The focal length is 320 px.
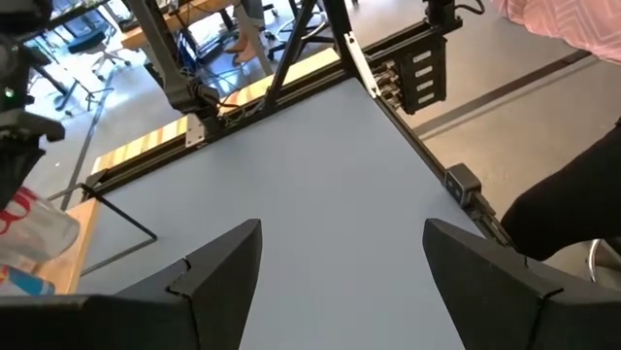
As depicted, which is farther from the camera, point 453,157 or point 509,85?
point 509,85

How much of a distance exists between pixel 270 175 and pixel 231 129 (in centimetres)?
21.7

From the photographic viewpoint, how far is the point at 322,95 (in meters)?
0.765

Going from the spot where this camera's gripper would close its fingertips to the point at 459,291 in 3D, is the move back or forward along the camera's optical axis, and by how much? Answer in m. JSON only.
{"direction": "back", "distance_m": 0.025}

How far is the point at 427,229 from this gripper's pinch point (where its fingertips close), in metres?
0.028

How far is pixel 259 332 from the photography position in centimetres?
44.0

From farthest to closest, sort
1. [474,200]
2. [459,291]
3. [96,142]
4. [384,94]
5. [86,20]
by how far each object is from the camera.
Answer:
[86,20], [96,142], [384,94], [474,200], [459,291]

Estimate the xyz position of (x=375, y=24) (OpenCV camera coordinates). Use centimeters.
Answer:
(56.1, -139.8, 286.3)

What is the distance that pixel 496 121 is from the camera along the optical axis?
1660 mm

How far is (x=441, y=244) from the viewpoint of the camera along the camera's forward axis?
0.093 metres

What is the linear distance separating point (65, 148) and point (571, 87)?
4.368m

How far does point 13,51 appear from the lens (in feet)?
1.285

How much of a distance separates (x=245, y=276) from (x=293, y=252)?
0.429 m

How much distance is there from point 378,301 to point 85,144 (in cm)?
374.8

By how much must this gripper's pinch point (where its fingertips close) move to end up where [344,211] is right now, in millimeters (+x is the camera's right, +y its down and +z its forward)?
(42, 37, 416)

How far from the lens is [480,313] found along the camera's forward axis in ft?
0.249

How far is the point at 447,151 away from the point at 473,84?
22.68 inches

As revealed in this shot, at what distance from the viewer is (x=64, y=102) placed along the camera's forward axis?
4318 mm

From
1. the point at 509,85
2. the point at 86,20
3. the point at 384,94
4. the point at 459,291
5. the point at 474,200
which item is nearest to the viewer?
the point at 459,291

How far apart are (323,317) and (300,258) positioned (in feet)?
0.331

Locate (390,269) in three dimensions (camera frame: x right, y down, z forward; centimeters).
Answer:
(10.7, 12.8, 43.6)

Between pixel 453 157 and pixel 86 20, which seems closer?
pixel 453 157

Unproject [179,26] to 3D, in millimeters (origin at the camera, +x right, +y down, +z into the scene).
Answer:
(-803, -898, 1855)

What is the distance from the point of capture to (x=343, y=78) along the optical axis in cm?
77.0

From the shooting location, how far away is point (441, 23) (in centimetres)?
74.5

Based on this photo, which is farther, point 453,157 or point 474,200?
point 453,157

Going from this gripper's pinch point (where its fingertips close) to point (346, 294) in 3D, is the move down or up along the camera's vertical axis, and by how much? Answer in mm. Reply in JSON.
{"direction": "down", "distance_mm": 142}
